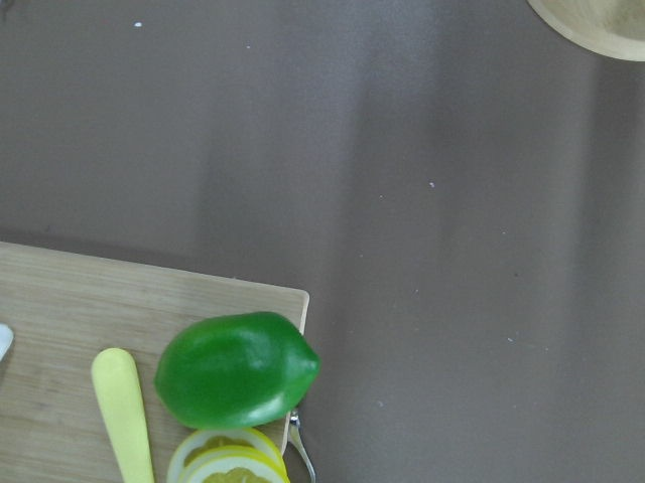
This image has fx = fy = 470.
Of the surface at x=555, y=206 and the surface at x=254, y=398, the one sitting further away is the surface at x=555, y=206.
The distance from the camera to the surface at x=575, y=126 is 24.4 centimeters.
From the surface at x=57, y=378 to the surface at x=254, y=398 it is 12.1 centimeters.
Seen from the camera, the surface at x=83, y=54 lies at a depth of 25.2 centimeters.
